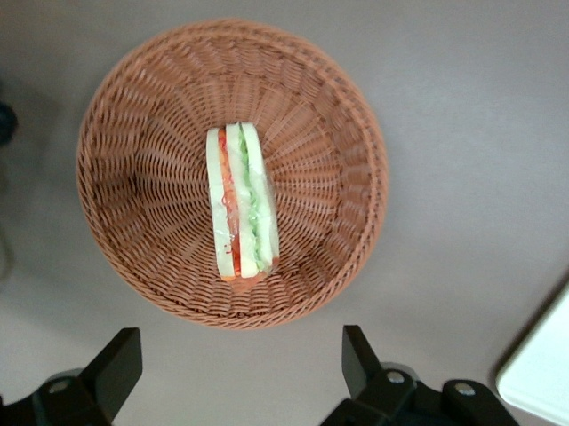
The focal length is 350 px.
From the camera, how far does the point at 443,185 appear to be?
368 mm

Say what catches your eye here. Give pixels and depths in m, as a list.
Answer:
- basket (134, 248): 0.364 m

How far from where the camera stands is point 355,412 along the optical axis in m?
0.083

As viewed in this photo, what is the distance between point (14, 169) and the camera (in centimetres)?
38.2

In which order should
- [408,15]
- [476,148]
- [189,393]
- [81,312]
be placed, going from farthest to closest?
[189,393] → [81,312] → [476,148] → [408,15]

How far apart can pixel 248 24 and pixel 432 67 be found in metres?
0.183

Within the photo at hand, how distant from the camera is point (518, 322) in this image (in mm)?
411

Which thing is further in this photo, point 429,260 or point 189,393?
point 189,393

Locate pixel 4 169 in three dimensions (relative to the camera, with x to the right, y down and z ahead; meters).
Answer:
(-0.314, -0.054, 0.382)

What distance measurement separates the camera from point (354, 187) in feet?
1.123

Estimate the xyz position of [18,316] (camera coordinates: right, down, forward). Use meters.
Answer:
(-0.341, 0.126, 0.435)

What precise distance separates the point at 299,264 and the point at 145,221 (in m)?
0.176

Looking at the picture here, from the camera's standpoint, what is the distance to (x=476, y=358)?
426mm

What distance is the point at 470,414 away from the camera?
0.088m

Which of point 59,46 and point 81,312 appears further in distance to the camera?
point 81,312

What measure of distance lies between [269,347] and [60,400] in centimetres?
35.9

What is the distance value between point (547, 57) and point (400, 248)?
232 millimetres

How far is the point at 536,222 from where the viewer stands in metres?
0.375
